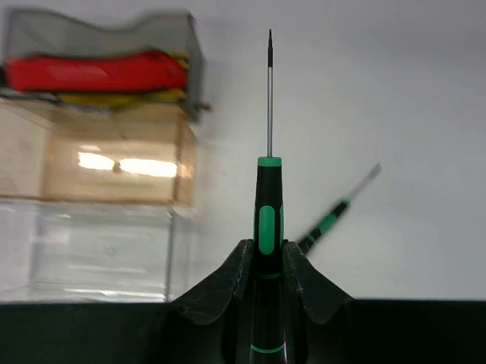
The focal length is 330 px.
(1) Which vertical edge of the picture, left or right, is furthest from the red-handled cutter?
Solution: right
(2) Would tapping the red-handled cutter from the left move it closer to the middle of the image?
Solution: yes
